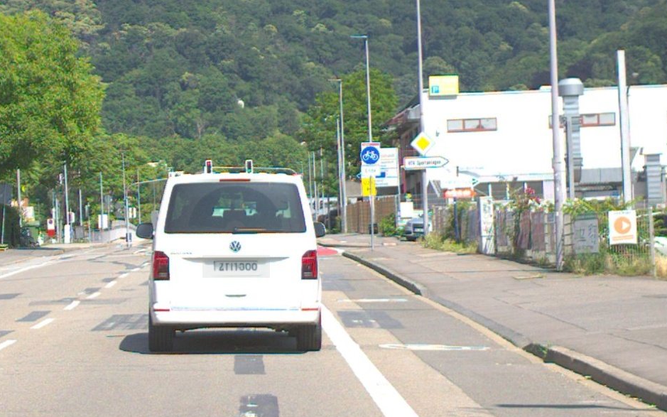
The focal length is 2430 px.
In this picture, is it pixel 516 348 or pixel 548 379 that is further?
pixel 516 348

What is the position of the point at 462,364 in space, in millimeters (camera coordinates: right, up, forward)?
(1321, -1588, 25107)

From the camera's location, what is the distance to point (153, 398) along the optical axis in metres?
20.2

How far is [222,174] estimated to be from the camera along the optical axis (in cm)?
2582

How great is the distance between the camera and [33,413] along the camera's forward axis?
743 inches

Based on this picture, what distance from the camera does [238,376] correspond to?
23123 mm

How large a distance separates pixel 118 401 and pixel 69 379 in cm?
299

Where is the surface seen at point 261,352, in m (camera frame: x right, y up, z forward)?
(-0.78, -1.55, 26.33)

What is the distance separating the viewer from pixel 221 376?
23096mm

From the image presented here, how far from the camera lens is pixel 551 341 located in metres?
28.1

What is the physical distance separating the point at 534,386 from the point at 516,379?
3.06ft

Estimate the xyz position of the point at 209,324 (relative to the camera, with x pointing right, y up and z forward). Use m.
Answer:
(-1.29, -1.21, 25.39)

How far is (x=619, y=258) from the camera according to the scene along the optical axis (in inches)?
1754

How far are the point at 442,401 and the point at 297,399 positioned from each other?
3.90 feet

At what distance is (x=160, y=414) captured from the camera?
61.0 ft

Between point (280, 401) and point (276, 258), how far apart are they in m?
5.90

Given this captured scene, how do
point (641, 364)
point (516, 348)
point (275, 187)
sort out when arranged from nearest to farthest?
point (641, 364) → point (275, 187) → point (516, 348)

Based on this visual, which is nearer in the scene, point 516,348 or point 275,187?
point 275,187

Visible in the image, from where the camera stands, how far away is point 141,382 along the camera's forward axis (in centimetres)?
2212

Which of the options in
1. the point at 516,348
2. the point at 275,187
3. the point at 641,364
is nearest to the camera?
the point at 641,364

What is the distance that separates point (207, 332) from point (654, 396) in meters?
7.63

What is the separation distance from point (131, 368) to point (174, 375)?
4.79 ft
